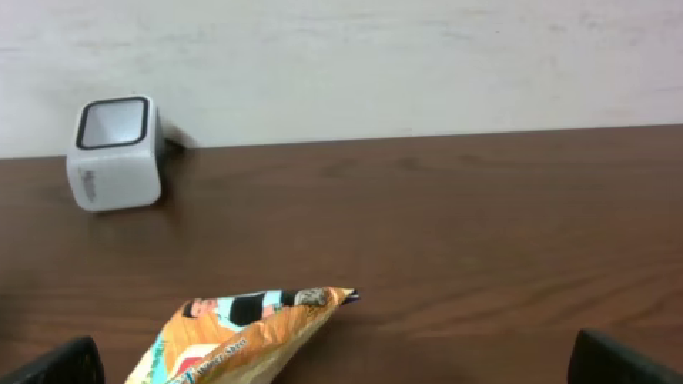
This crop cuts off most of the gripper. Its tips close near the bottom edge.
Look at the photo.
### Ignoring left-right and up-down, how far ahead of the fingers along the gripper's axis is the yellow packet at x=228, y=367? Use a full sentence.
Measured along the approach axis, the fingertips are short of the yellow packet at x=228, y=367 by 90 mm.

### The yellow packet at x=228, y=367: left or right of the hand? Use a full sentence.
To line up with the yellow packet at x=228, y=367, the gripper must shift left.

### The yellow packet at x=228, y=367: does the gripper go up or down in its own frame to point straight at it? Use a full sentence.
To aim directly at the yellow packet at x=228, y=367, the end effector must shift, in its own frame, down.

